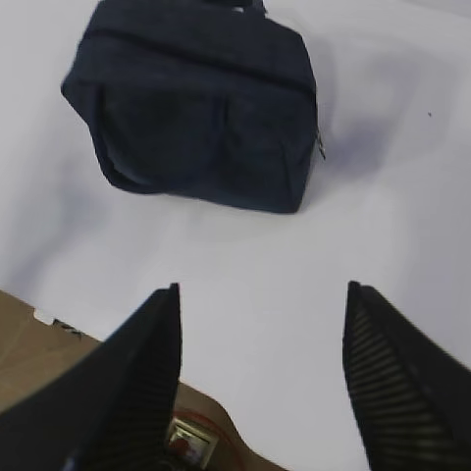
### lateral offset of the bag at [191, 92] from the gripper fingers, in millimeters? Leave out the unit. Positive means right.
-51

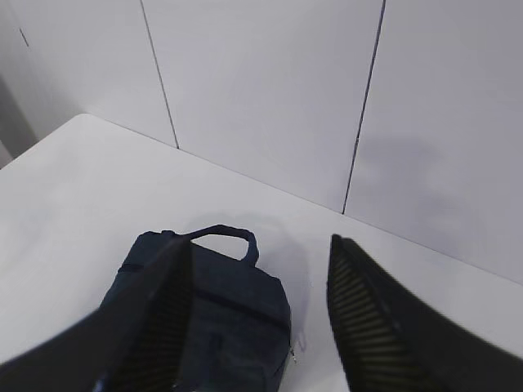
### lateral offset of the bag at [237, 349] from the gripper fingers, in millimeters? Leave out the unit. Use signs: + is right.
-22

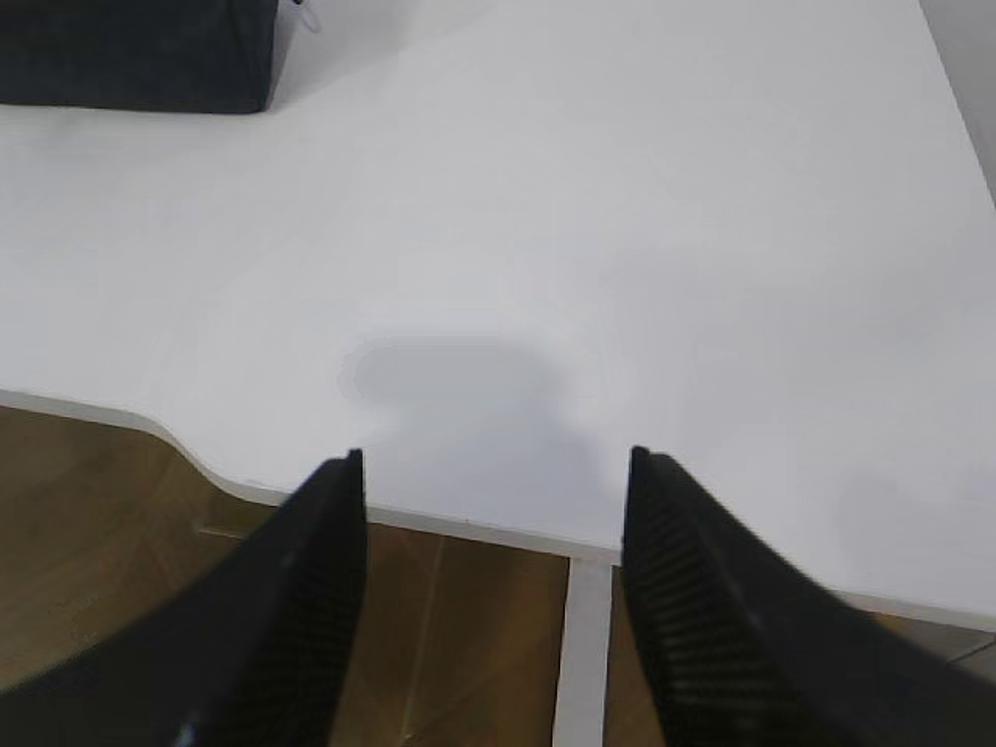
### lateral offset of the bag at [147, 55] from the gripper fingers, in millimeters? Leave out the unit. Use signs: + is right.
-188

